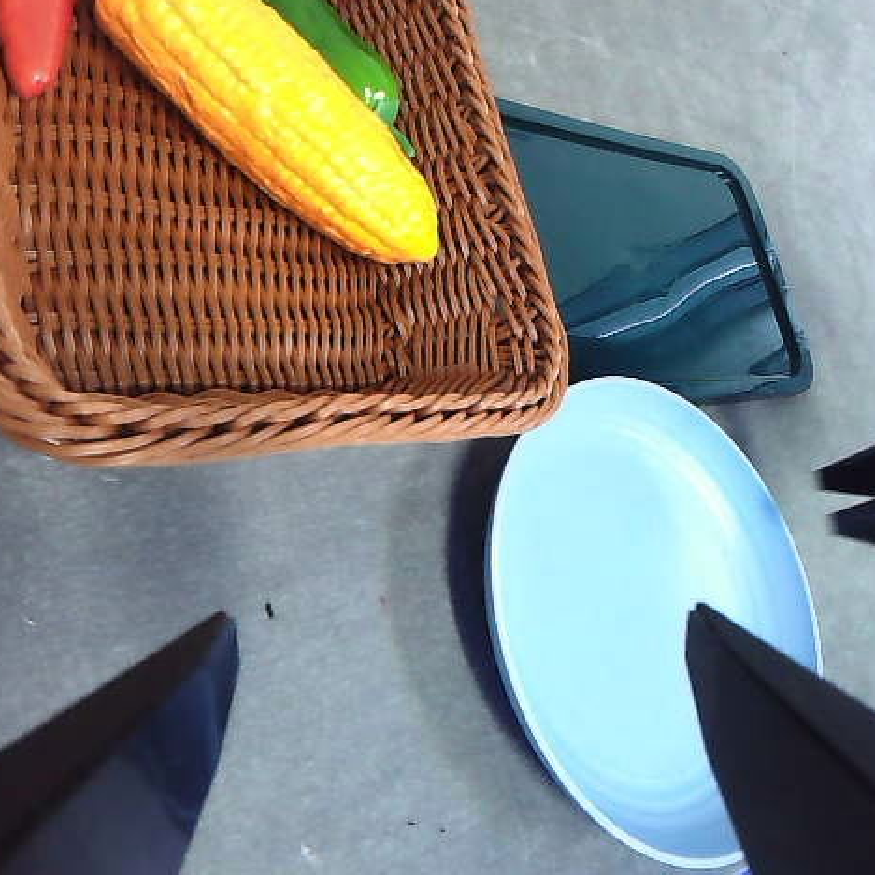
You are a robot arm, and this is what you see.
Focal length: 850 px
Find the left/right offset of the red-orange carrot at <34, 23> relative to the tips of the gripper. Just about 5.2 inches left.
Work out whether, in its camera frame, the gripper shifts up or down to point straight at the red-orange carrot at <34, 23>. It has to go up to point at the red-orange carrot at <34, 23>.
Before grasping the corn at <266, 103>, what lateral and vertical alignment move is needed? 2.6 inches left and 2.9 inches up, then it's aligned.
Advance the TCP 10 inches along its approach direction: would it remain short of the corn at <266, 103>? True or false? false
how much left or right till im lined up with the basket at <227, 404> 2.5 inches left, roughly.
